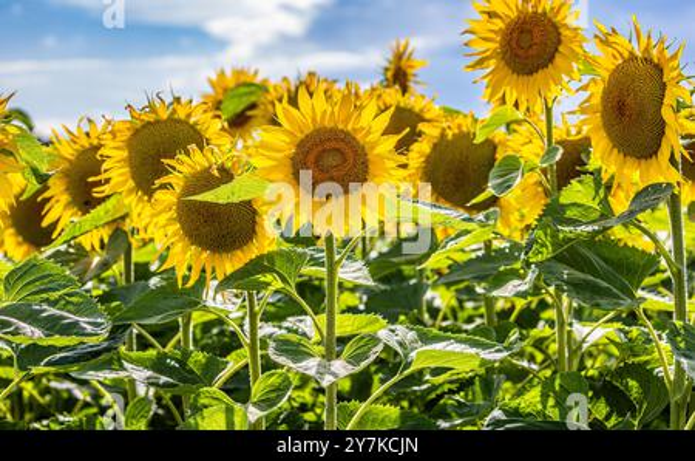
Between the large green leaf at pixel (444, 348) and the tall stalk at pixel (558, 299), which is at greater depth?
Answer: I think the tall stalk.
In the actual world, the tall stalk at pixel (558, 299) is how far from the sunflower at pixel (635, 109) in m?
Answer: Around 0.31 m, point to point.
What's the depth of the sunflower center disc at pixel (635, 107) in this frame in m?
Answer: About 2.20 m from the camera.
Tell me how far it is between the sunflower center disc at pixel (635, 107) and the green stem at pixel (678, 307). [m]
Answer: It comes to 0.27 m.
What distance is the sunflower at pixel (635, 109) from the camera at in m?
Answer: Approximately 2.20 m.
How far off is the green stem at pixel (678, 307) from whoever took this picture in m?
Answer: The depth is 2.12 m.
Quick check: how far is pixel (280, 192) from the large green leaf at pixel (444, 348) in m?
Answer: About 0.27 m, straight-line.
